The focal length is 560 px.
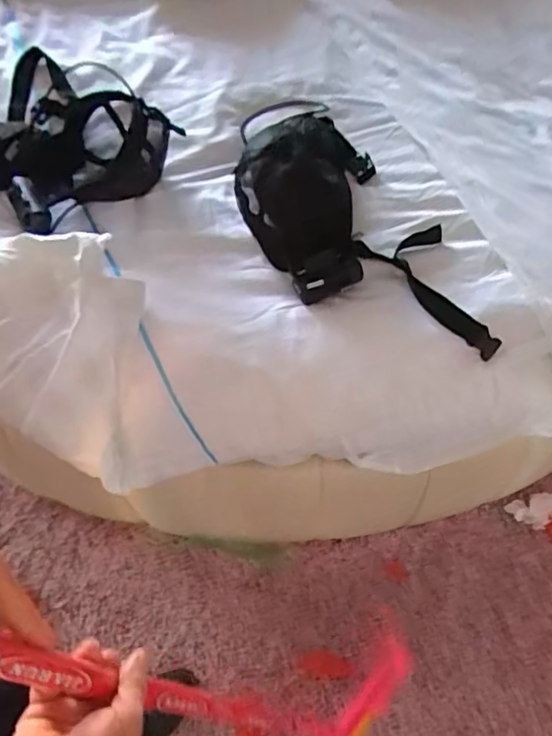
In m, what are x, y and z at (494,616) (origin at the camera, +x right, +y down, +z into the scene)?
(0.445, 0.507, 1.069)

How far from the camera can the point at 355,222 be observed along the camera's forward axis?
941 mm

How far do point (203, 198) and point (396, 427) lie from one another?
48.6cm

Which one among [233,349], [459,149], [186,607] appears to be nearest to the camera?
[233,349]

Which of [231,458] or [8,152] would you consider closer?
[231,458]

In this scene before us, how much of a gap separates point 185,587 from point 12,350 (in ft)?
1.94

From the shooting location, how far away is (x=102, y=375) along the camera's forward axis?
2.625 ft

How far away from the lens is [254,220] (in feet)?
3.05

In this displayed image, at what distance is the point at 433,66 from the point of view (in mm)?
1006

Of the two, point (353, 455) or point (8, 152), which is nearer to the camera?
point (353, 455)

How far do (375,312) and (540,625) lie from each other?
0.74 meters

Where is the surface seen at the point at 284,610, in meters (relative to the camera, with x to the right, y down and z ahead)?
(0.017, 0.494, 1.095)

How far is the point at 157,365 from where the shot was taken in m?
0.79

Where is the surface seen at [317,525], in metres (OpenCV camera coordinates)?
(0.080, 0.308, 1.065)

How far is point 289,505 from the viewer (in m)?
1.00

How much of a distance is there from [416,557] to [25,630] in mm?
954

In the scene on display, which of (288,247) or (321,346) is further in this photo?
(288,247)

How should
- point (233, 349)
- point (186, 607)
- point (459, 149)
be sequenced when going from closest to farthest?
point (233, 349)
point (459, 149)
point (186, 607)

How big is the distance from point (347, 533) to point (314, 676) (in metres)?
0.28

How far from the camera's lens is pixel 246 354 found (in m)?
0.81

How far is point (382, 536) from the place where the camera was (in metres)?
1.16

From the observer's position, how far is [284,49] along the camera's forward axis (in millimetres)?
1127

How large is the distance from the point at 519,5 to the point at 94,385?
107.6cm
